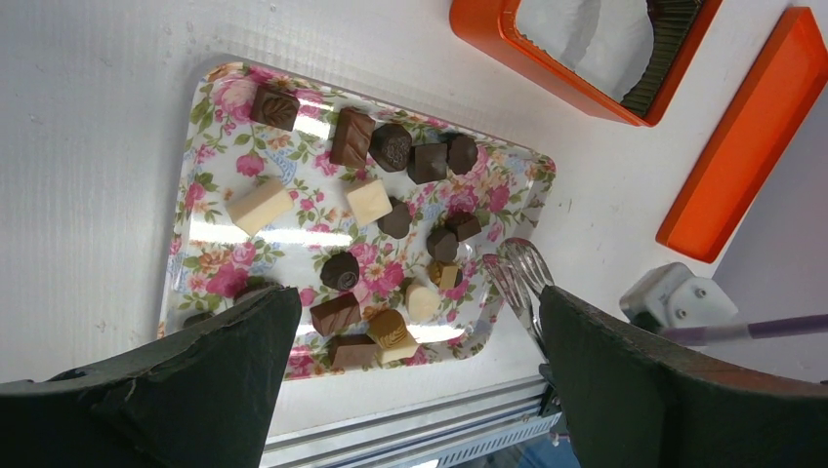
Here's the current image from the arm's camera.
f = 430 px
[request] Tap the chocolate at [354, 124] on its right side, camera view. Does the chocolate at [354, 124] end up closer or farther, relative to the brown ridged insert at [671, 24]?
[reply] Farther.
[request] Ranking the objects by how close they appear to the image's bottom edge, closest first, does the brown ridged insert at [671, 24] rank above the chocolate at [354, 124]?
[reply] No.
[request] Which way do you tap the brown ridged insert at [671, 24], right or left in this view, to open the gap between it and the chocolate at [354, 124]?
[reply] Right.
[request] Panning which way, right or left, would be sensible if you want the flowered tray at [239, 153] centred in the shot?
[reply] Left.
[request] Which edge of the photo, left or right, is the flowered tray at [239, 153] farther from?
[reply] Right.
